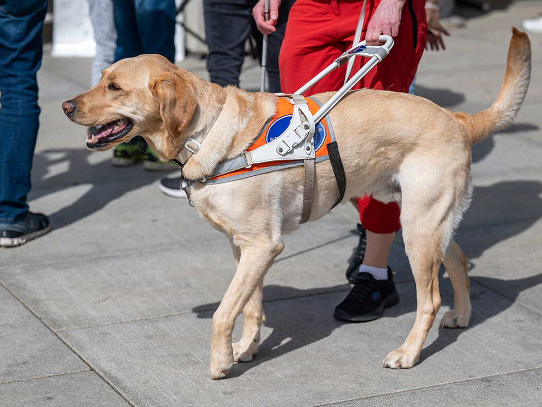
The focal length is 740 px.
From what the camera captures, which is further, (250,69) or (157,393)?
(250,69)

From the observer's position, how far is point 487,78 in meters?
8.83

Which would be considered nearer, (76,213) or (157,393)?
(157,393)

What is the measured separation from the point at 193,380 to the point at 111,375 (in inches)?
14.2

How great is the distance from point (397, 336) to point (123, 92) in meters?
1.76

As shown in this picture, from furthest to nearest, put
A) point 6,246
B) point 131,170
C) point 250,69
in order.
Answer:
point 250,69 → point 131,170 → point 6,246

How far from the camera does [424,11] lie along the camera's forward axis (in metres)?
3.78

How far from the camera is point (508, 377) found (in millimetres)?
3221

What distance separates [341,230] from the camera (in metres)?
5.04

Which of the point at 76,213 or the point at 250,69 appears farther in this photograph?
the point at 250,69

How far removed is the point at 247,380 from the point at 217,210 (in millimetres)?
760

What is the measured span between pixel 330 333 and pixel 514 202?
245 centimetres

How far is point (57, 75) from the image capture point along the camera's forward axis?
29.9 ft

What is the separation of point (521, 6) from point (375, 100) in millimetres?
11031

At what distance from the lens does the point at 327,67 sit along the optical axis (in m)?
3.55

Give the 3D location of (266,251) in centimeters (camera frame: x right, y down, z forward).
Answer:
(-2, 20, 313)

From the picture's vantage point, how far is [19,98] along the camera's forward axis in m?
4.74

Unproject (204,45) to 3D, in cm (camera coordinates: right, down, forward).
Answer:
(-88, -209, 981)

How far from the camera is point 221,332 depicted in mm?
3119

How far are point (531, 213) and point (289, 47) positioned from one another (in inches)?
97.7

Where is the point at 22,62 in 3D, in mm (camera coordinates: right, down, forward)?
(-1564, -888, 4707)

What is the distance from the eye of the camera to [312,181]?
127 inches

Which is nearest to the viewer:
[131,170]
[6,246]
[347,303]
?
[347,303]
